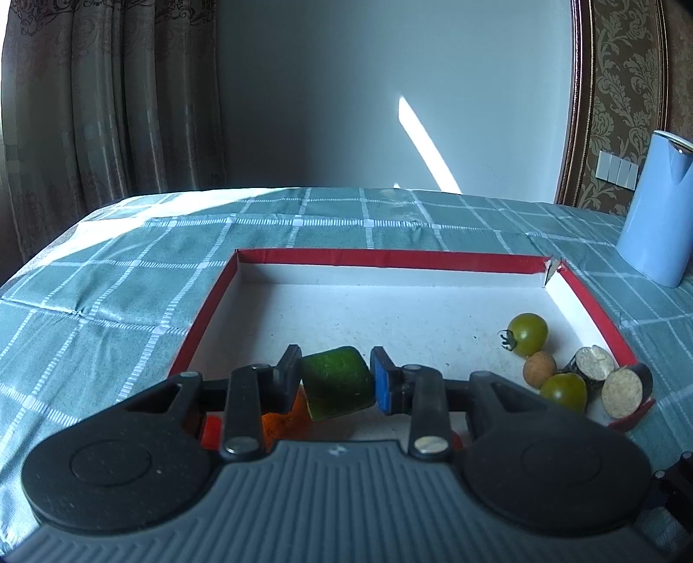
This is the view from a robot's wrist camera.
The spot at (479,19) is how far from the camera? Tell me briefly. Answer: Close to 692 mm.
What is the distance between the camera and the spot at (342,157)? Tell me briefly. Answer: Roughly 1064 mm from the viewpoint.
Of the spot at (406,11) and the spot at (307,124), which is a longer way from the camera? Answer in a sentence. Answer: The spot at (307,124), it's more distant.
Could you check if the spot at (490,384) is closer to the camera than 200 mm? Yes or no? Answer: Yes.
